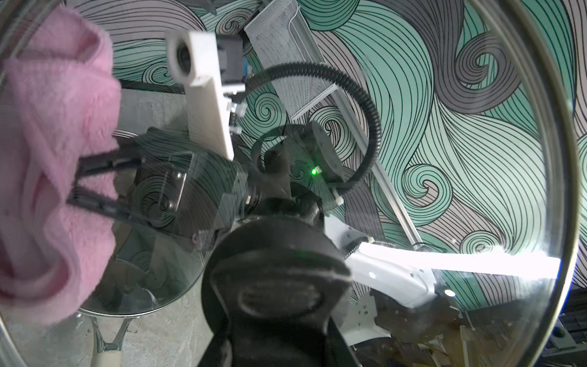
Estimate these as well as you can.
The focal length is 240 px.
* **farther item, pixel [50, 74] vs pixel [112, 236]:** pixel [112, 236]
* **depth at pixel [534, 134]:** 581mm
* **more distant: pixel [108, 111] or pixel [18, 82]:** pixel [108, 111]
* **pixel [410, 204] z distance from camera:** 706mm
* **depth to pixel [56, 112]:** 109mm
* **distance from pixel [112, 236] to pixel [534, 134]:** 809mm
